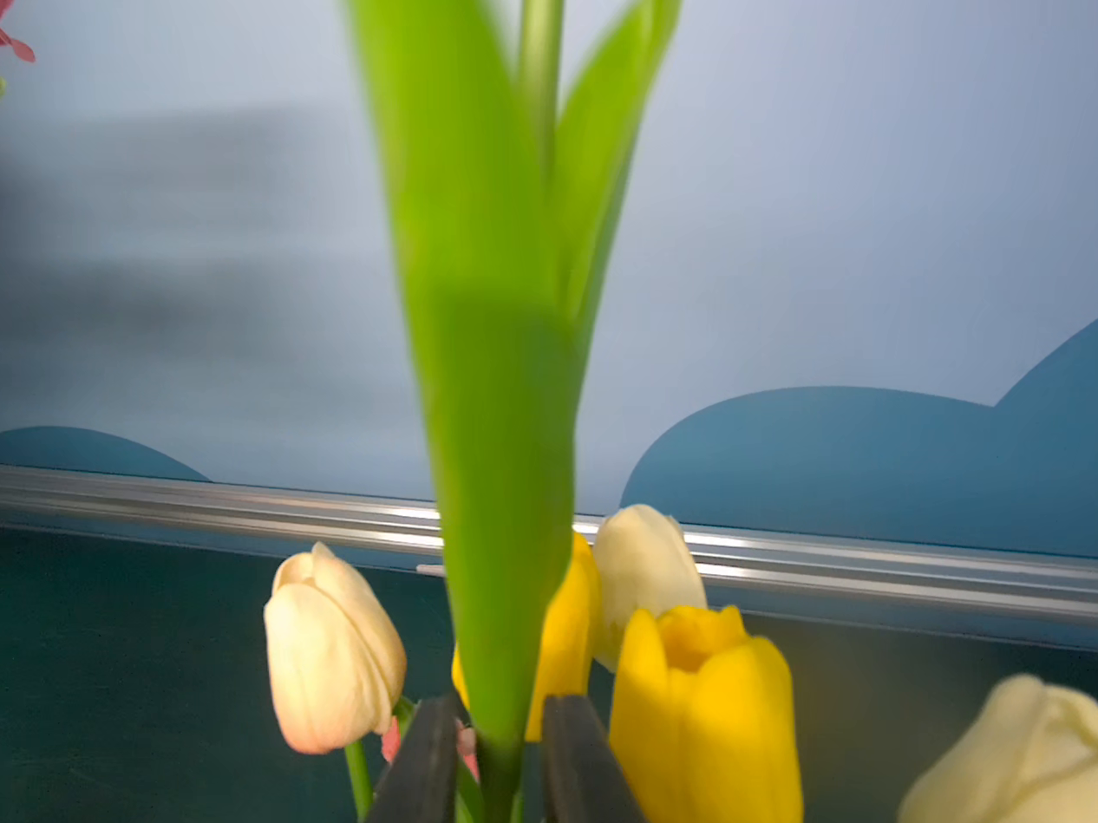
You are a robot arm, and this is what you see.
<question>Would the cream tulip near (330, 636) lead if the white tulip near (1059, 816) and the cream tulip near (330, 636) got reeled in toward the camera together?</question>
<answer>no</answer>
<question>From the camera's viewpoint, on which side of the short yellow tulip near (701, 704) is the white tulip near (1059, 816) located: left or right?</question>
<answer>right</answer>
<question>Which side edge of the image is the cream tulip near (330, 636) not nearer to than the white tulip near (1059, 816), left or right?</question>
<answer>right</answer>
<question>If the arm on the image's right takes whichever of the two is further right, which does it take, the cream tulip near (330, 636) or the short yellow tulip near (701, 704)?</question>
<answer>the short yellow tulip</answer>
